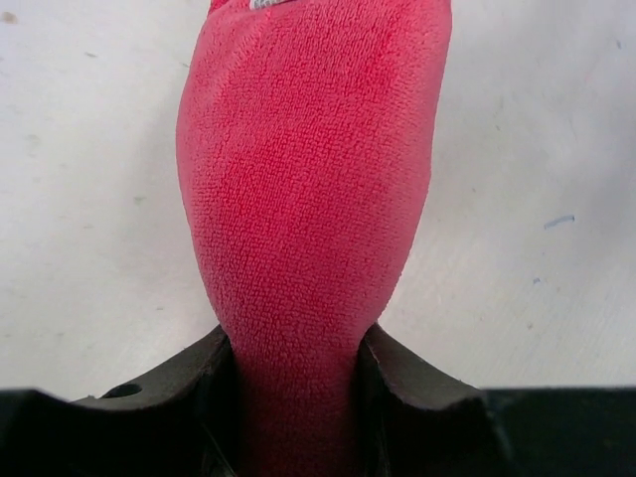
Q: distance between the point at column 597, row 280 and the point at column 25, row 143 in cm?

38.7

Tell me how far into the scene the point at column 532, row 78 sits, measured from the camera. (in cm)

27.2

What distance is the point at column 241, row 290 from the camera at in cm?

9.7

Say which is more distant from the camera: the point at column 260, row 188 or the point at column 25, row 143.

point at column 25, row 143

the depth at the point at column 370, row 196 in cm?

9.7

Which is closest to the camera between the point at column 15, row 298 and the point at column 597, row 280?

point at column 15, row 298

